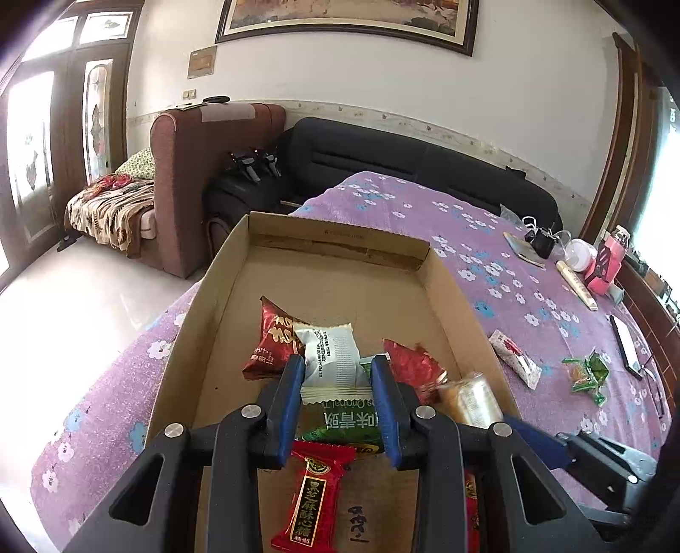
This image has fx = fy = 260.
Query: Give an estimate of the distance between the white crimped snack packet seen at (332, 362) and the purple flowered tablecloth seen at (502, 264).
Result: Roughly 389 millimeters
Query: Could you work out the distance between the surface at (240, 425) and the surface at (142, 154)?
Result: Roughly 2609 millimeters
Query: Could you check which is nearer to the camera, the purple flowered tablecloth seen at (502, 264) or the shallow brown cardboard box seen at (450, 289)?
Result: The shallow brown cardboard box
Query: Along the viewing direction, how far away is the white crimped snack packet seen at (332, 362)?
Result: Roughly 118 millimeters
Query: Is the surface at (349, 90) or is the surface at (534, 439) the farther one from the camera?
Result: The surface at (349, 90)
Query: Taking 1000 millimeters as the threshold, is the surface at (142, 154) beyond it from the camera?
Result: Yes
Query: Between the surface at (240, 425) and the surface at (228, 394), which is nearer the lens?
Result: The surface at (240, 425)
Query: So how far away from us is the surface at (333, 430) in this picture?
Result: Roughly 109 millimeters
